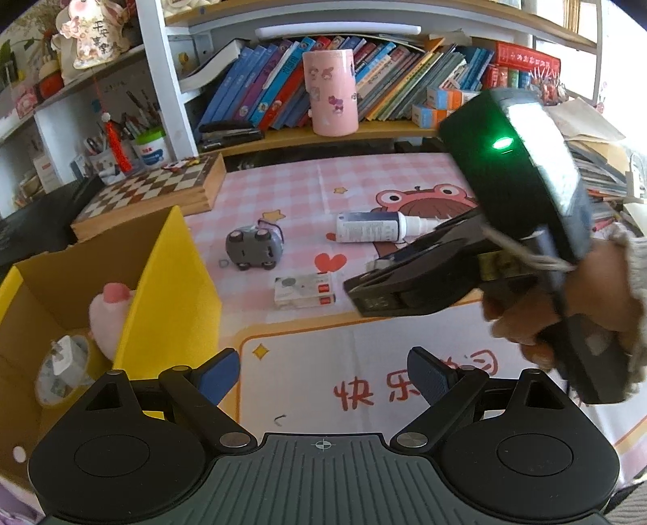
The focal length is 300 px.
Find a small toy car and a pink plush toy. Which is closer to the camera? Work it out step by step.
Small toy car: at (257, 245), depth ≈ 29.9 cm
Pink plush toy: at (108, 309), depth ≈ 18.1 cm
Depths: 18.1 < 29.9
Closer: pink plush toy
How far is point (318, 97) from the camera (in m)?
0.45
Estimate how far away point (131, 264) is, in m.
0.23
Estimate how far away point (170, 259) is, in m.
0.18
